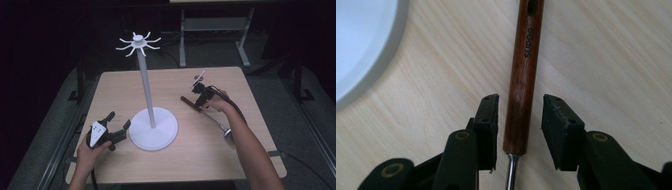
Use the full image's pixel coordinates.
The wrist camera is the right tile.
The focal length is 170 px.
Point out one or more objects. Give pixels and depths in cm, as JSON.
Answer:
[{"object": "dark wooden handle", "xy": [526, 48], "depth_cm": 12.2}]

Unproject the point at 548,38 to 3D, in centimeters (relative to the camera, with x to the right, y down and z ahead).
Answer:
(3.7, -4.6, 14.0)

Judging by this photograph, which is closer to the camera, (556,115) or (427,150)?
(556,115)

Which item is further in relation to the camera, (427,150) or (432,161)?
(427,150)

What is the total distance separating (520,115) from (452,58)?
71 mm

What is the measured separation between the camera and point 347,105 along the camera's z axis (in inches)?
5.45

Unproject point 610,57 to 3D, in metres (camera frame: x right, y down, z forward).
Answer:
(0.086, -0.030, 0.139)

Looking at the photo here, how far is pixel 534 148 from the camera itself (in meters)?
0.14

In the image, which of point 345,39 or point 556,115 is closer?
point 556,115

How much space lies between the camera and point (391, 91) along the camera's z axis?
0.457 feet

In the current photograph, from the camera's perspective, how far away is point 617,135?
13.5 cm

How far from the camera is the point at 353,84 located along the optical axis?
0.13 meters

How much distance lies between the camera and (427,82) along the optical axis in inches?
5.48

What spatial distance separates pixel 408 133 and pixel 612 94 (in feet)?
0.55

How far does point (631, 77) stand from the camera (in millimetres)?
137

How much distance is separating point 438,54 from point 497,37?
0.05m

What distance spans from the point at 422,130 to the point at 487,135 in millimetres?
87

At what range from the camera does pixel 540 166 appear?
134 mm
